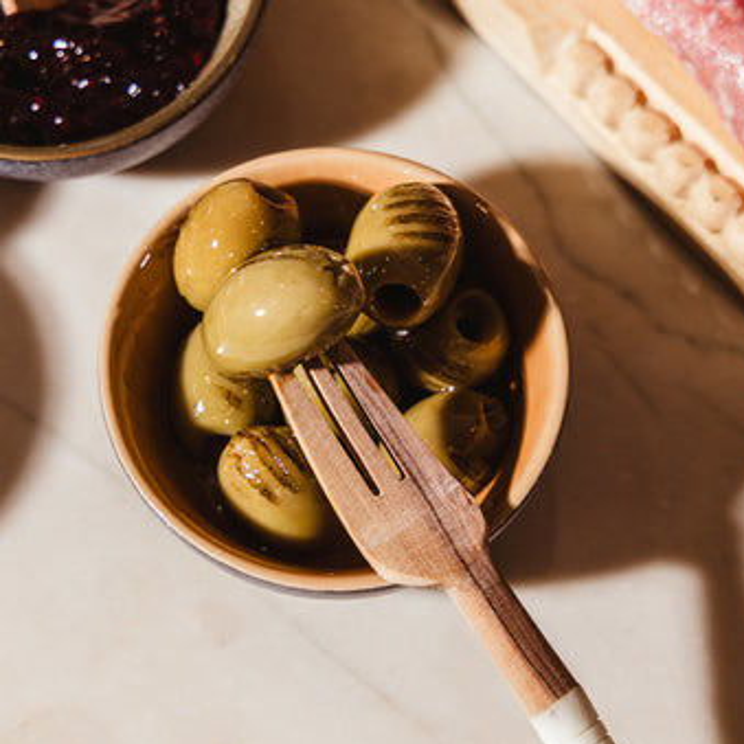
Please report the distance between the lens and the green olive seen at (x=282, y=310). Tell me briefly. 30.0 cm.
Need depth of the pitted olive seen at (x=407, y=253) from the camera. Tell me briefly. Its depth is about 31.5 cm.
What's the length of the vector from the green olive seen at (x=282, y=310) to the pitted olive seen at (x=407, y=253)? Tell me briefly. Best guess: 3.0 cm.
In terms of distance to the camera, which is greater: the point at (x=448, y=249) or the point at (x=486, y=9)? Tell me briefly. The point at (x=486, y=9) is further.
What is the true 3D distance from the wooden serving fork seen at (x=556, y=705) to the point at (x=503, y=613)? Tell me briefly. ~1.9 cm
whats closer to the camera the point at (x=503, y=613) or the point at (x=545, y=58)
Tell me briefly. Pretty sure it's the point at (x=503, y=613).
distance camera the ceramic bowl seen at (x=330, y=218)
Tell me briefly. Roughly 34.6 cm.
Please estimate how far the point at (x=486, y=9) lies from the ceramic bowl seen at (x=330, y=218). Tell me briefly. Roughly 7.4 cm.
